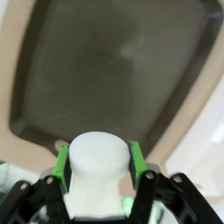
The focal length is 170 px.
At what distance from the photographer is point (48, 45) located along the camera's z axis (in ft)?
0.813

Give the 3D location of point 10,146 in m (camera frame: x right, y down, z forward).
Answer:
(-0.239, 0.082, 0.342)

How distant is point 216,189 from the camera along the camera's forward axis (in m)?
0.408

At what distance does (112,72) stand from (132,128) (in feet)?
0.401

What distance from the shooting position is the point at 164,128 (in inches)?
12.47

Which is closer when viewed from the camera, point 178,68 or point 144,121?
point 178,68

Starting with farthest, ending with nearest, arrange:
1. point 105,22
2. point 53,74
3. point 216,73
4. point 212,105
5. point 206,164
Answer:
point 206,164 → point 212,105 → point 216,73 → point 53,74 → point 105,22

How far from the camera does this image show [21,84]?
258 millimetres

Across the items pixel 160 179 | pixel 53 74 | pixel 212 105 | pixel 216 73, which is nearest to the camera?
pixel 160 179

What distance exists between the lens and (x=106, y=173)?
0.119 metres

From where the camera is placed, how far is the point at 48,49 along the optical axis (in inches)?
9.90

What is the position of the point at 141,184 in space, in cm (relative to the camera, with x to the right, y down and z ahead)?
(1.9, 4.6, 10.0)

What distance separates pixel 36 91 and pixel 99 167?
0.221 metres

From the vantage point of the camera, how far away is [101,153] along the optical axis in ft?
0.435

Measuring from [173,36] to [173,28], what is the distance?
1.4cm

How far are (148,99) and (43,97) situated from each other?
0.195m

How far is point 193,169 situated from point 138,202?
417 millimetres

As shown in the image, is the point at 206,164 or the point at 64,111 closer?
the point at 64,111

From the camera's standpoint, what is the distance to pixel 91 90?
0.963 feet

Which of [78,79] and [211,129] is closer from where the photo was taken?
[78,79]

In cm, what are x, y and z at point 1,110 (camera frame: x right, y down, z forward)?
(-22.5, -0.4, 29.6)

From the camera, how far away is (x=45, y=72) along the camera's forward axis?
26.9 centimetres

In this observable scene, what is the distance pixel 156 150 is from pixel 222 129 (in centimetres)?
18.4
